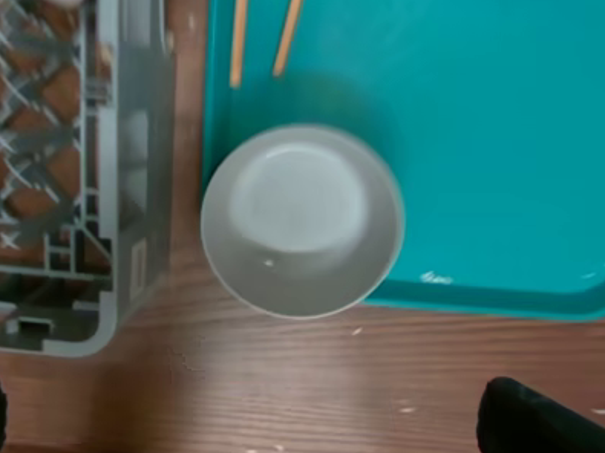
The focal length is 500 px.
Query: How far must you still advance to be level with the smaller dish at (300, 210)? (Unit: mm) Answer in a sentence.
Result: To be level with the smaller dish at (300, 210), the gripper must still advance 239 mm.
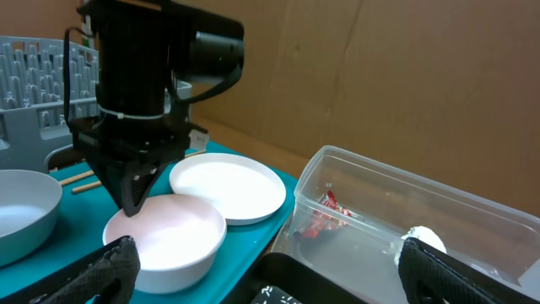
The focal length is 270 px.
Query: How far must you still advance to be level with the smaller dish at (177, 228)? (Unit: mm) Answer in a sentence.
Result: To be level with the smaller dish at (177, 228), the gripper must still advance 185 mm.
